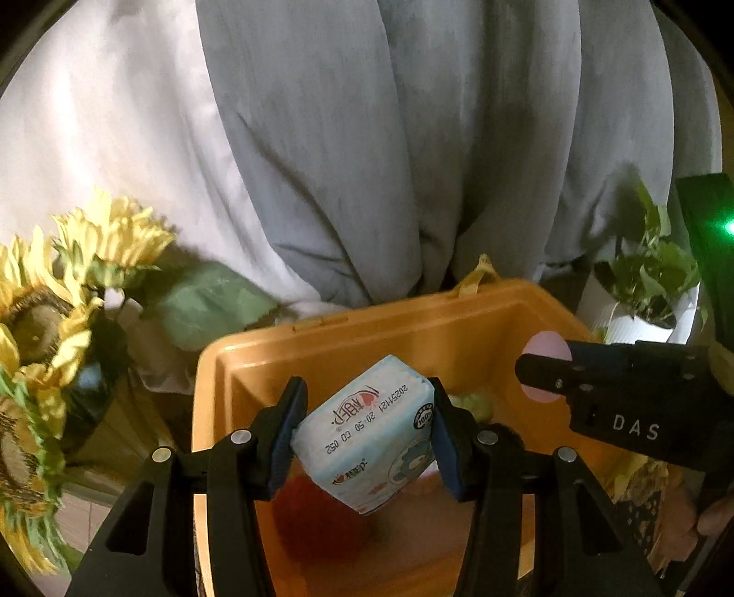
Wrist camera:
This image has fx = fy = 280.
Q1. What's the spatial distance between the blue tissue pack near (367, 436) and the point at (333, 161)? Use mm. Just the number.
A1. 183

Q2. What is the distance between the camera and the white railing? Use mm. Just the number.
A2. Not in frame.

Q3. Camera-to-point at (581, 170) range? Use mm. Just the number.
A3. 238

